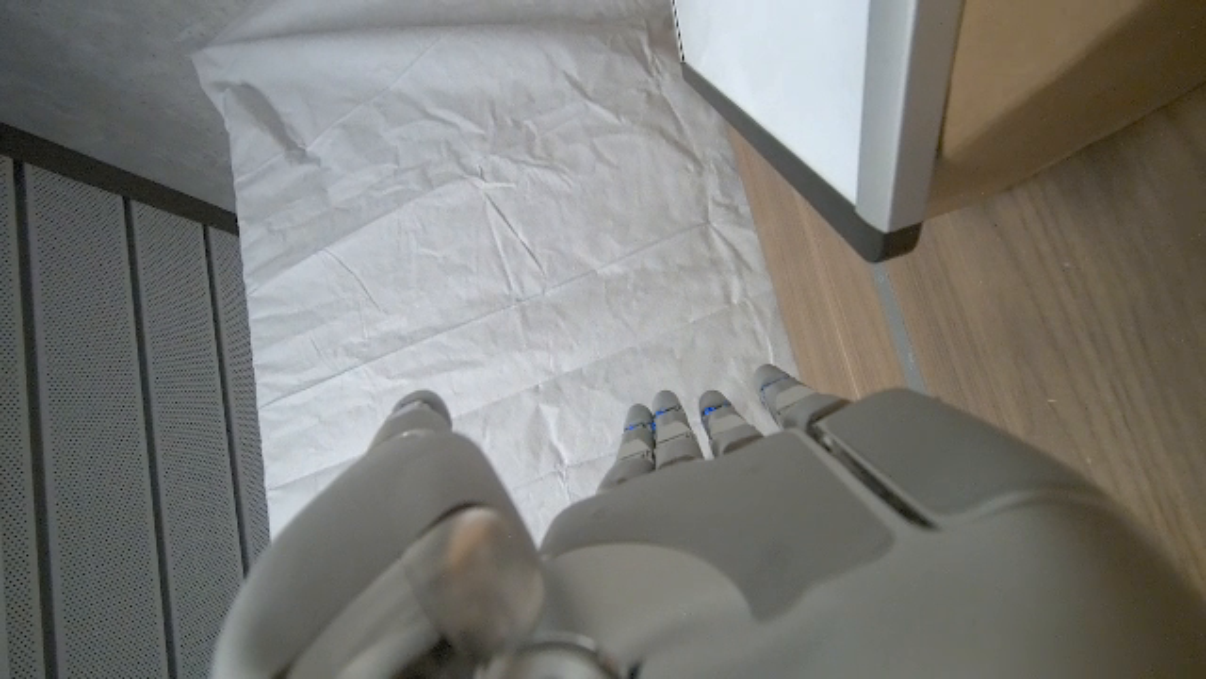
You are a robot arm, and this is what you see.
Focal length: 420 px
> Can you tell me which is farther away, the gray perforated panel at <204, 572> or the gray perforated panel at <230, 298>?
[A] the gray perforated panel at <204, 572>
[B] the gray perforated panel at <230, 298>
B
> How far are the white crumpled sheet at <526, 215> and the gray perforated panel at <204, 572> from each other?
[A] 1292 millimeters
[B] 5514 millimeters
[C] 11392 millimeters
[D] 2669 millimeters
A
